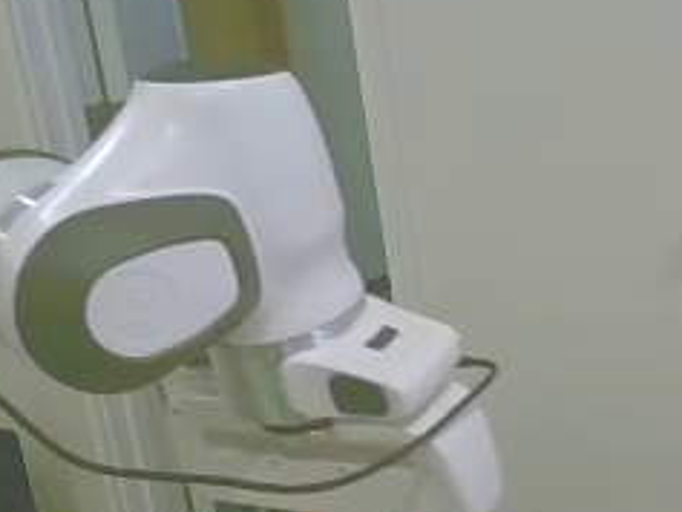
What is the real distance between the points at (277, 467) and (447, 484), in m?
0.11
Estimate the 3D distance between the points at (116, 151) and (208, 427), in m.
0.20
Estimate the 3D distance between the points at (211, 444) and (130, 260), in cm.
19.1
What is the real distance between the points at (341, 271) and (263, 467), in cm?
13.5
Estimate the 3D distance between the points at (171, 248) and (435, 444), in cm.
16.2
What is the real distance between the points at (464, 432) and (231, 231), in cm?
15.6
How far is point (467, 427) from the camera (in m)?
0.58
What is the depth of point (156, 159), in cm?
49.8
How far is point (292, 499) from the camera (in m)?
0.64
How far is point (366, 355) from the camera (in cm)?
55.9
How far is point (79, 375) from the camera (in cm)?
49.2
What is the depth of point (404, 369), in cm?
55.2
